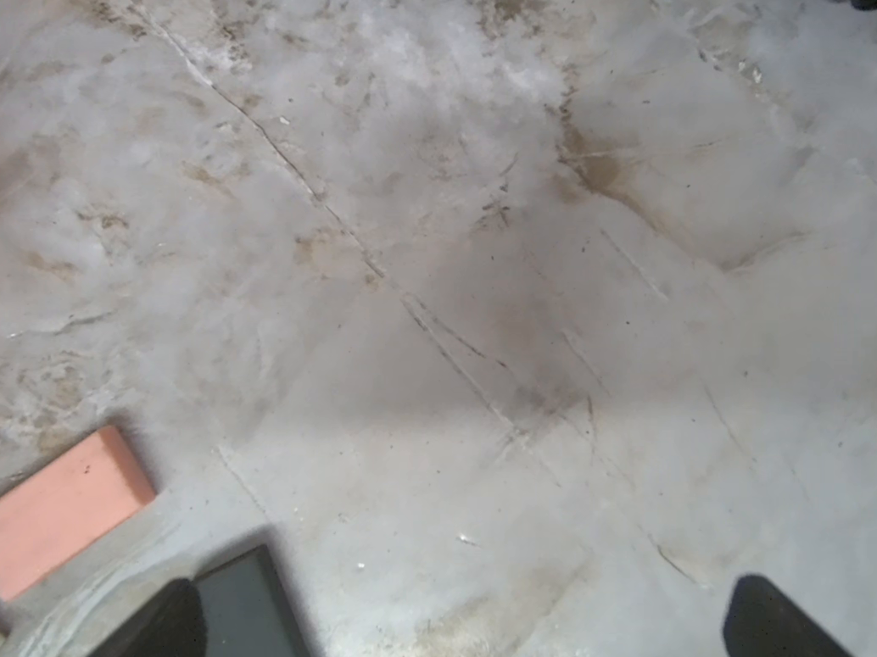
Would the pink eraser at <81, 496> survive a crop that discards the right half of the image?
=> yes
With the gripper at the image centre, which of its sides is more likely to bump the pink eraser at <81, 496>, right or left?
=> left
